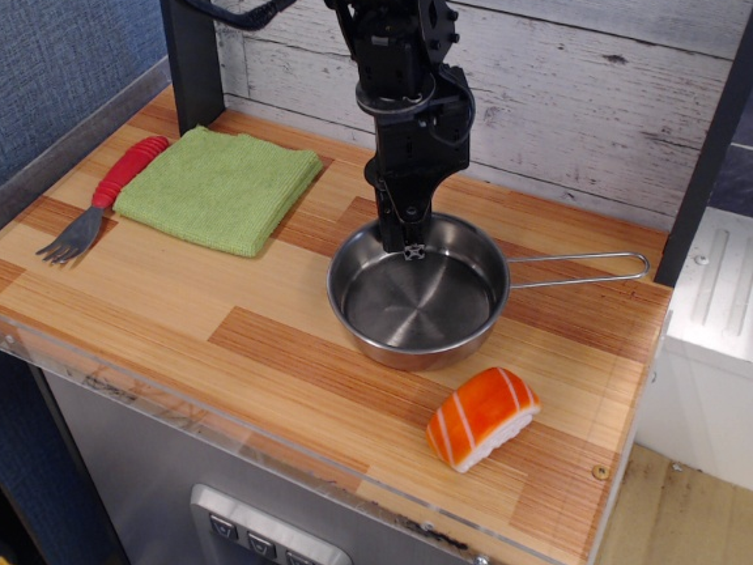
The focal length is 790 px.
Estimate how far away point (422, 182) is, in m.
0.415
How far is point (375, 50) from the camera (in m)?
0.374
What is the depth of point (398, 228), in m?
0.457
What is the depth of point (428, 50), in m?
0.367
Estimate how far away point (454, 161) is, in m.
0.421
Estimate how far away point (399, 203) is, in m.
0.407
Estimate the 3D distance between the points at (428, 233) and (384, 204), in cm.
3.7
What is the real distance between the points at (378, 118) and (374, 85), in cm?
1.6
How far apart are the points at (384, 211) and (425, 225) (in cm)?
2.8
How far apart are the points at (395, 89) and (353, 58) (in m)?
0.029
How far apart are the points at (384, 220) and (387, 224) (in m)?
0.003
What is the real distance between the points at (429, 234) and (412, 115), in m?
0.082
